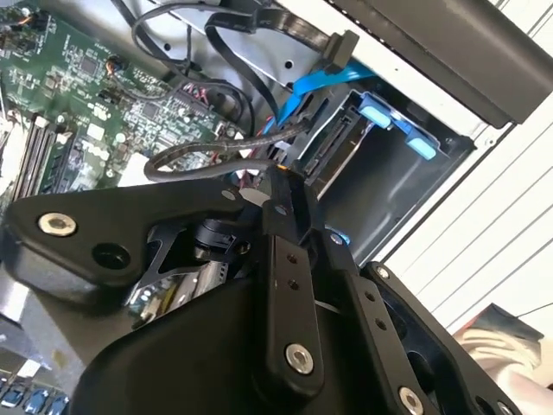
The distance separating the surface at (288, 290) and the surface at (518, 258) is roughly 43.1 cm.
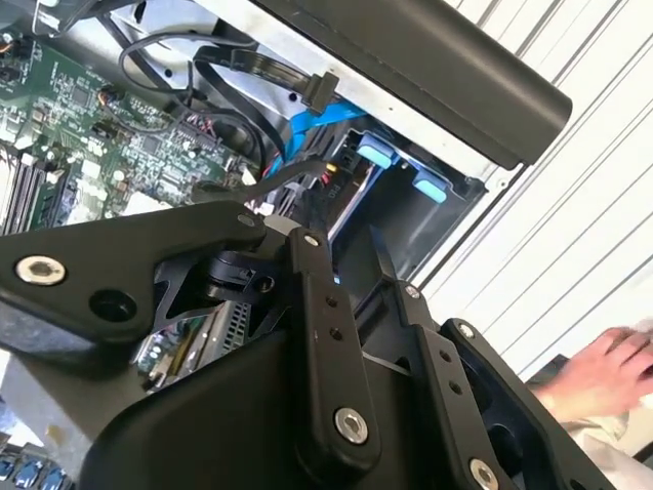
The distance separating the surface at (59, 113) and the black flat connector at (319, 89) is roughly 26.8 cm.
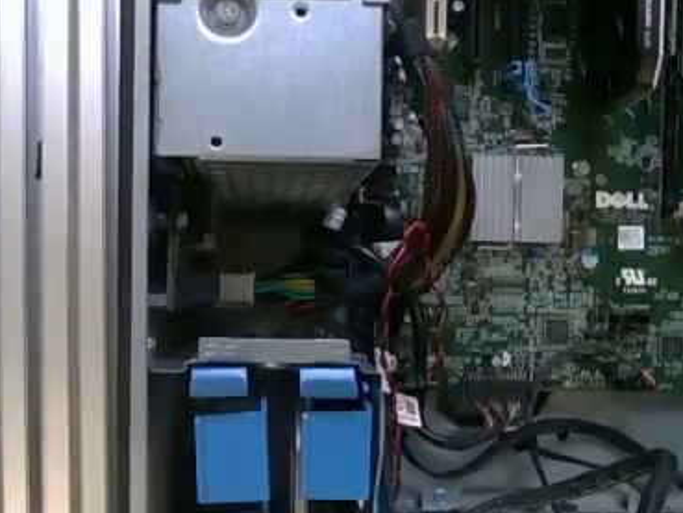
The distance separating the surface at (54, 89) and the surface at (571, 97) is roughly 25.1 cm.
